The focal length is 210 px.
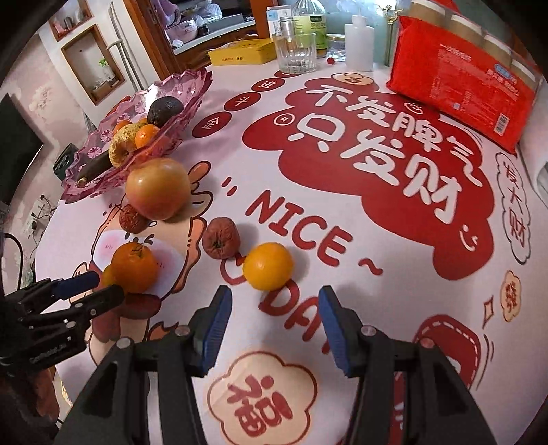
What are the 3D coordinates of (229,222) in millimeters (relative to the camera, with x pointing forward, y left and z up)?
(153, 34, 10)

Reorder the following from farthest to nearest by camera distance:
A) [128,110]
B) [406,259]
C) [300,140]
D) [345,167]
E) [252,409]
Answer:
1. [128,110]
2. [300,140]
3. [345,167]
4. [406,259]
5. [252,409]

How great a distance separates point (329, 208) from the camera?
0.174 metres

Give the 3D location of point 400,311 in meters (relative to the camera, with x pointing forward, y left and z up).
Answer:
(0.129, -0.094, -0.057)

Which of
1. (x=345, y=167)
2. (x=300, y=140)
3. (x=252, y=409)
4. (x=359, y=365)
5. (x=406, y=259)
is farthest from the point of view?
(x=300, y=140)

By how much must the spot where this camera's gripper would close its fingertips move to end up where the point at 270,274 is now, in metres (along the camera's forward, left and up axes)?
(0.004, 0.004, 0.011)

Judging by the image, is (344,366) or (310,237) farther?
(310,237)

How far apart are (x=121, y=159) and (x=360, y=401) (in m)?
0.309

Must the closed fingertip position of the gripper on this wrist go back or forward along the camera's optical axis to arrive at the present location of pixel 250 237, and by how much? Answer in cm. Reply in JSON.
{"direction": "forward", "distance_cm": 4.4}

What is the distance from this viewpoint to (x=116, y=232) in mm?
204

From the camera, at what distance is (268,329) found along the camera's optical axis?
0.140m

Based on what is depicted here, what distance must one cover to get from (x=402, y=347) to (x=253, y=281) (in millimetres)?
100

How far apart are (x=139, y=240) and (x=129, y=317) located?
83mm

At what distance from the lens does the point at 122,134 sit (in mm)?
188

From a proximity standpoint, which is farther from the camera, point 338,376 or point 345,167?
point 345,167

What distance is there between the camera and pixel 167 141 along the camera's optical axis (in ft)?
0.616

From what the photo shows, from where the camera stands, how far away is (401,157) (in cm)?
18.9

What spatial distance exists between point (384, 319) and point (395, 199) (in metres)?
0.108

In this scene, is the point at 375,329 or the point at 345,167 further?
the point at 345,167

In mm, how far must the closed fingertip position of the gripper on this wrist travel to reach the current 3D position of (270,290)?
13

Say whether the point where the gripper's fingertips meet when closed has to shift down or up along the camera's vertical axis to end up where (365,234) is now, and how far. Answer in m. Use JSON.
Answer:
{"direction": "up", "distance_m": 0.037}

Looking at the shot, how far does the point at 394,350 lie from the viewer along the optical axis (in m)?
0.068

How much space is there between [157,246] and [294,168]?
156 millimetres

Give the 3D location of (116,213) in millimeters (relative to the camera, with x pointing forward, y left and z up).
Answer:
(219, 209, 30)

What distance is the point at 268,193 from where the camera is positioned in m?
0.190

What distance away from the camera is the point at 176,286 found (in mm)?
164

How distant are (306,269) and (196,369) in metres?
0.109
